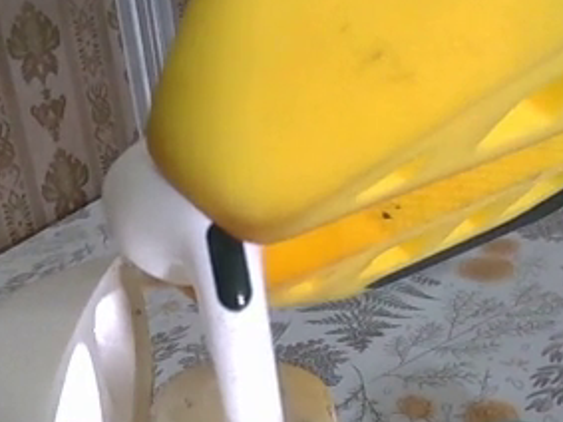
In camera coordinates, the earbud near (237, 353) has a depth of 0.065 m.
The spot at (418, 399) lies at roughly 0.418 m from the camera.
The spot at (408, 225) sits 0.084 m from the camera.
